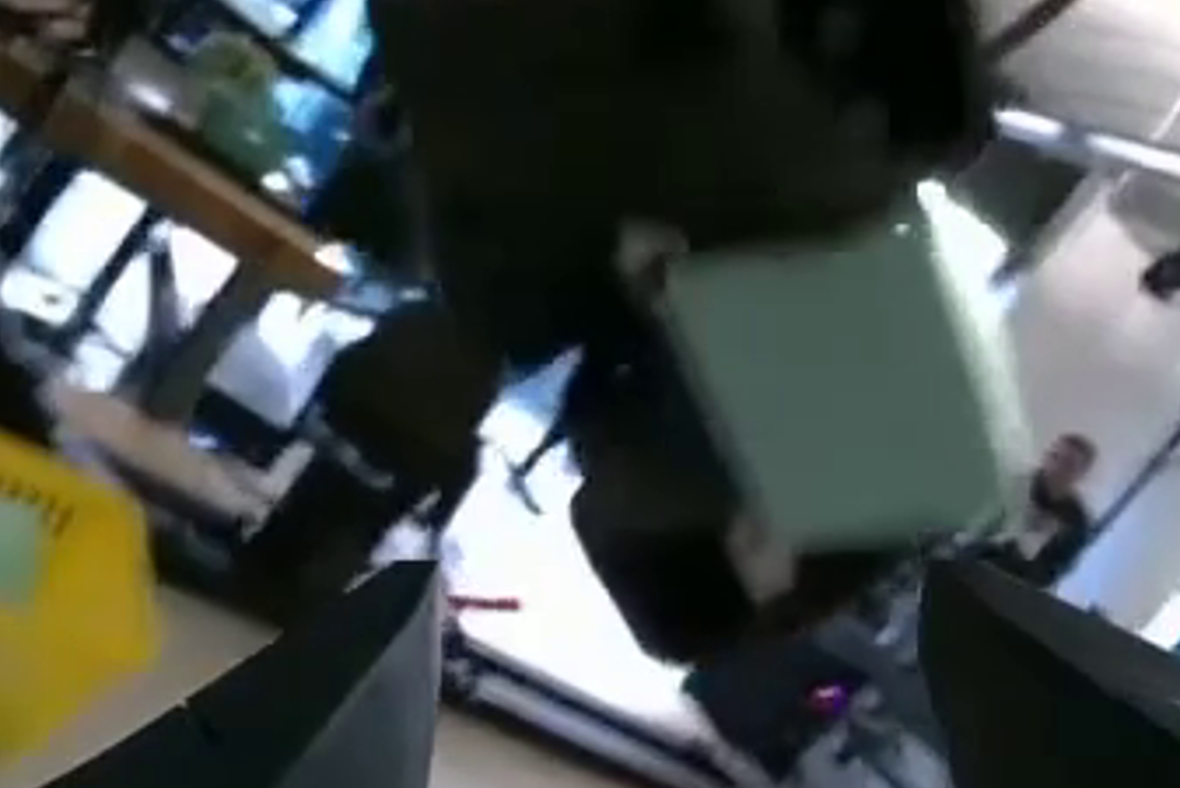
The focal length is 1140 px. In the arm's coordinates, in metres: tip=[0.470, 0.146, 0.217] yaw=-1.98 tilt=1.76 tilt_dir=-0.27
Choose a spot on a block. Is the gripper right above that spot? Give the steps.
Block: at (842, 386)
Spot straight below the gripper: below the picture
Offset right in the picture ≈ 0.001 m
Offset up in the picture ≈ 0.019 m
Picture right, in the arm's axes = (cos(yaw), sin(yaw)) = (cos(-1.98), sin(-1.98)) = (-0.398, -0.917)
Picture up, in the arm's axes = (-sin(yaw), cos(yaw)) = (0.917, -0.398)
Move = offset right × picture right + offset up × picture up = 0.001 × (-0.398, -0.917) + 0.019 × (0.917, -0.398) = (0.017, -0.008) m
New position = tip + move = (0.470, 0.146) + (0.017, -0.008) = (0.487, 0.138) m
Distance to move = √(0.017² + (-0.008)²) = 0.019 m
Lined up (within 0.02 m)? 0.019 < 0.02, so yes
